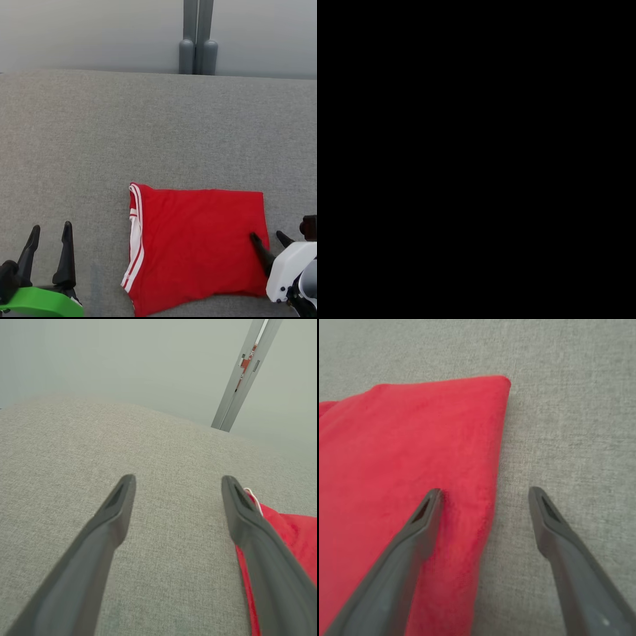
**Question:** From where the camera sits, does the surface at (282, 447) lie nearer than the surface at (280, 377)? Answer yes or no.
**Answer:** no

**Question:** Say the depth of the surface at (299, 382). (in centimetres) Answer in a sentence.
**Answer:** From the viewpoint of this photo, the surface at (299, 382) is 64.0 cm away.

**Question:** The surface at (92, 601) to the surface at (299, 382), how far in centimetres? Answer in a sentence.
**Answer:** Between the surface at (92, 601) and the surface at (299, 382), the distance is 81.8 cm.

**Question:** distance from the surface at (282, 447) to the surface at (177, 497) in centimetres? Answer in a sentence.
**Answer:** distance from the surface at (282, 447) to the surface at (177, 497) is roughly 69.7 cm

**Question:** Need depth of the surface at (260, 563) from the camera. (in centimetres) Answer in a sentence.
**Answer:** The image puts the surface at (260, 563) at a depth of 6.6 cm.

